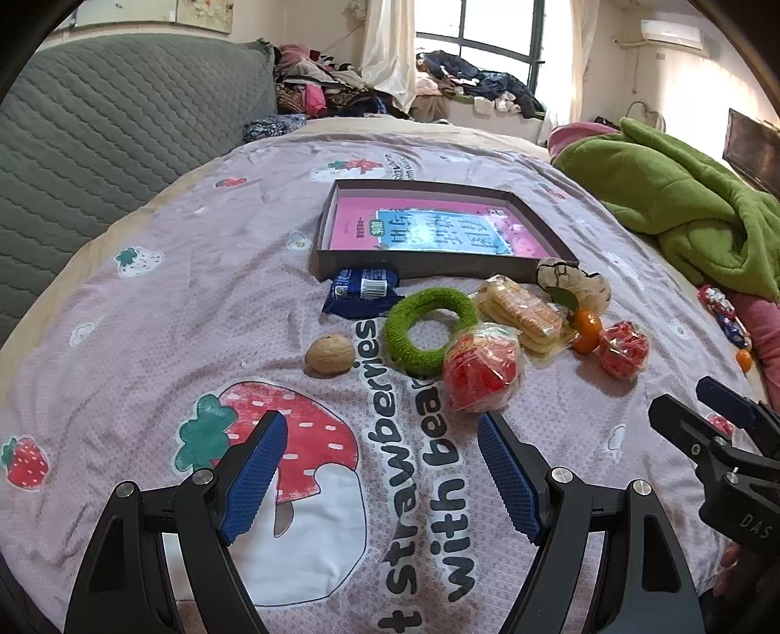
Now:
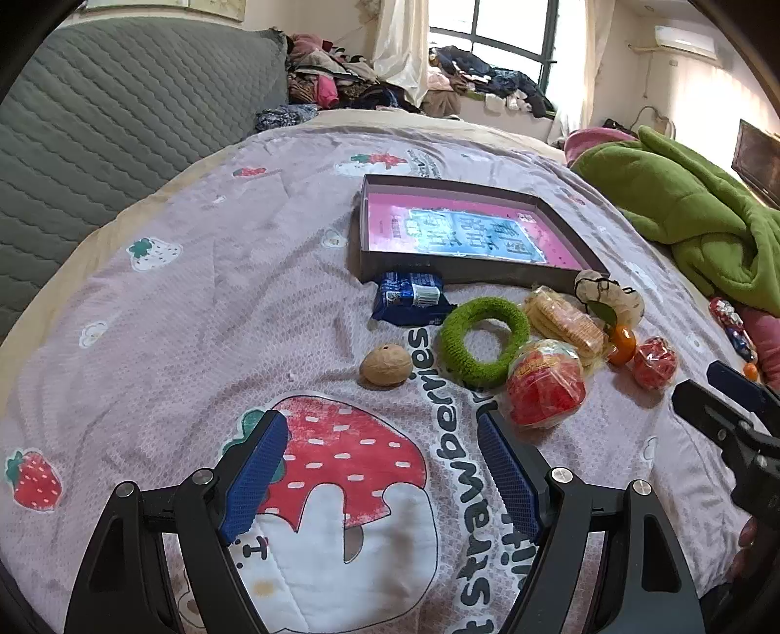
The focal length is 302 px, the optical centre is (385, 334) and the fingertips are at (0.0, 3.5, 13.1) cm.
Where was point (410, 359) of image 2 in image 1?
[354, 348]
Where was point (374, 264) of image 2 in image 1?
[332, 263]
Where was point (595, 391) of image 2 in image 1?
[552, 378]
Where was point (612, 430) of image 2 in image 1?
[570, 418]
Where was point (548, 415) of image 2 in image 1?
[477, 398]
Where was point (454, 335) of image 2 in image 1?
[395, 324]
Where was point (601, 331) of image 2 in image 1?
[561, 317]
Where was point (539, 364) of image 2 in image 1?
[468, 346]
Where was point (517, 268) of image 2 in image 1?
[477, 260]
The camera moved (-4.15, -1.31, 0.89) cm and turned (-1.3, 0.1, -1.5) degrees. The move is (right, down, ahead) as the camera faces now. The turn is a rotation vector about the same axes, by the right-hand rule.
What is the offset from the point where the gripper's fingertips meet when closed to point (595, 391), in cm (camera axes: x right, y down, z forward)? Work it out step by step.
Same point in image 1: (552, 378)
Lens distortion: too large to triangulate
Depth ≈ 19.5 cm
Right of the camera ≈ 16.8 cm
Down from the camera ≈ 4.6 cm
From the fingertips = (right, down, depth) − fingertips = (16.8, 4.6, 19.5) − (0.0, 3.5, 13.1) = (16.8, 1.1, 6.4) cm
Between the fingers? no
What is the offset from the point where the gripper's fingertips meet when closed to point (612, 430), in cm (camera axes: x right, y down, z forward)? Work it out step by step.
Same point in image 1: (570, 418)
Lens distortion: too large to triangulate
Depth ≈ 17.0 cm
Right of the camera ≈ 17.0 cm
Down from the camera ≈ 7.2 cm
From the fingertips = (right, down, depth) − fingertips = (17.0, 7.2, 17.0) − (0.0, 3.5, 13.1) = (17.0, 3.7, 3.9) cm
Between the fingers? no
